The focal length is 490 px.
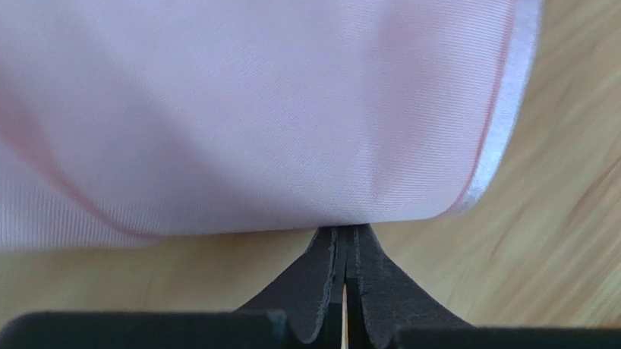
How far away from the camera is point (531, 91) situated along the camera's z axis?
180 millimetres

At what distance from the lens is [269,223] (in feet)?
0.460

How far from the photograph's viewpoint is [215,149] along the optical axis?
131 millimetres

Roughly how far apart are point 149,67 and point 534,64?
135mm

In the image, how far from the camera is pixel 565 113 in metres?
0.192

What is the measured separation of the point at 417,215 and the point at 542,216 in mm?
85

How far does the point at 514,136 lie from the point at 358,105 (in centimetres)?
7.7

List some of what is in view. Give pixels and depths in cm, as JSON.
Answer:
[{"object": "napkin", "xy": [198, 77], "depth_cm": 12.6}]

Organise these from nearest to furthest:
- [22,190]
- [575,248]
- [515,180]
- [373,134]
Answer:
[22,190] < [373,134] < [515,180] < [575,248]

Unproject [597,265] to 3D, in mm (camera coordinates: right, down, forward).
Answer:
(144, 46, 237)

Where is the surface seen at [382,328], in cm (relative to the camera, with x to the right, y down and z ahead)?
(1.0, 2.1, 6.8)

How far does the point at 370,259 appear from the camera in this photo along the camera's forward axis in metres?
0.105

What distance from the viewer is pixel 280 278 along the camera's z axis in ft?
0.312

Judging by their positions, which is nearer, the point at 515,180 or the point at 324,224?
the point at 324,224

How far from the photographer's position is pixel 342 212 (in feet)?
0.461

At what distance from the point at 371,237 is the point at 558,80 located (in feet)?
0.382

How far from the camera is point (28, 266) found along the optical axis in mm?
123

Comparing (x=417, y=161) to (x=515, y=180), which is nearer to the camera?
(x=417, y=161)
